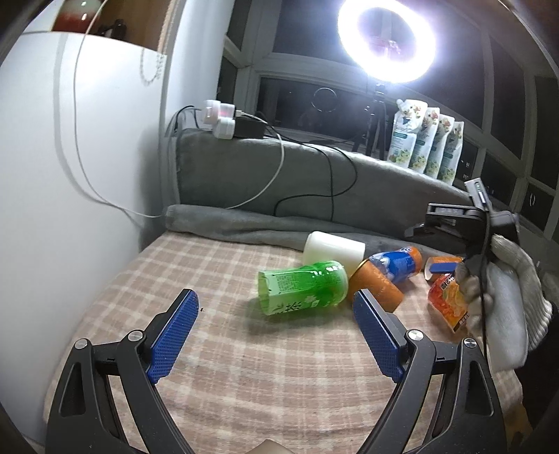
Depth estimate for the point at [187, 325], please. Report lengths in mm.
The depth of the point at [187, 325] is 93 mm.
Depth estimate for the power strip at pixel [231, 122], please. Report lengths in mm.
The depth of the power strip at pixel [231, 122] is 357 mm.
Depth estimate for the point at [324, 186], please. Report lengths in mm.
The depth of the point at [324, 186] is 403 mm.
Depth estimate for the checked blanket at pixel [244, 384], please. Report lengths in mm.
The depth of the checked blanket at pixel [244, 384] is 180 mm.
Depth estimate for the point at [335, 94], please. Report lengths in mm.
The depth of the point at [335, 94] is 945 mm.
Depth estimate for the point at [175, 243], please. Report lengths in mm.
The depth of the point at [175, 243] is 381 mm.
